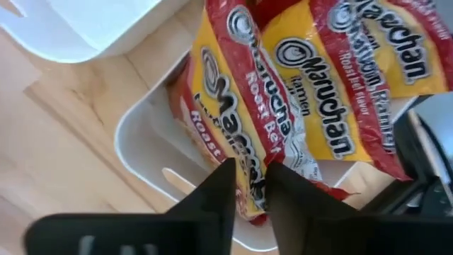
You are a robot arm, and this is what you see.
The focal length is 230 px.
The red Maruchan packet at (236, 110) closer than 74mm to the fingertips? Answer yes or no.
Yes.
